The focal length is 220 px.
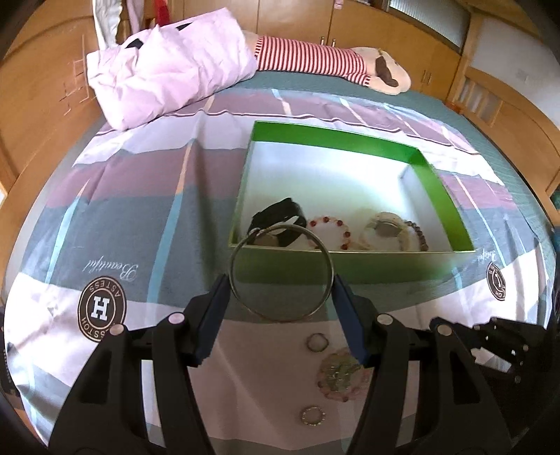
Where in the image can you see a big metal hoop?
[281, 274]

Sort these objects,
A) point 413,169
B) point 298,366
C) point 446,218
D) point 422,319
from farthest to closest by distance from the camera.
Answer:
1. point 413,169
2. point 446,218
3. point 422,319
4. point 298,366

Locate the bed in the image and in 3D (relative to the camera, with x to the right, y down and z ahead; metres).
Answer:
[116, 217], at (-0.234, -0.008, 0.242)

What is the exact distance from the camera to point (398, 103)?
27.57 inches

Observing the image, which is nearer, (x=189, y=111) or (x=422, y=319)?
(x=422, y=319)

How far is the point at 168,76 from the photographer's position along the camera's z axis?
1.277 feet

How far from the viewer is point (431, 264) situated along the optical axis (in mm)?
191

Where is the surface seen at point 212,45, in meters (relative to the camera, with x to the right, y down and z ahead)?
(-0.202, -0.530, 0.458)

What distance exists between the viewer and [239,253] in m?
0.16

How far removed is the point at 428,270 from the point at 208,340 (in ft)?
0.79

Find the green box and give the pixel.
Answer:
(354, 270)

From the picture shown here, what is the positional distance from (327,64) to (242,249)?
958mm

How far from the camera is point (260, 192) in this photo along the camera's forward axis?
0.29 meters

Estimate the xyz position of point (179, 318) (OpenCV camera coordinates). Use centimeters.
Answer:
(-4.0, 3.8, 7.3)

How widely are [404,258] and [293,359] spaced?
139 mm

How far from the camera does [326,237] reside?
256mm

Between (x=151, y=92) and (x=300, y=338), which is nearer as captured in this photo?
(x=300, y=338)

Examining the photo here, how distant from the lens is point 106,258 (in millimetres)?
203

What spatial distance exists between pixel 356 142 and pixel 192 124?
0.33 m

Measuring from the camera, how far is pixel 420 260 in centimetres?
18.1
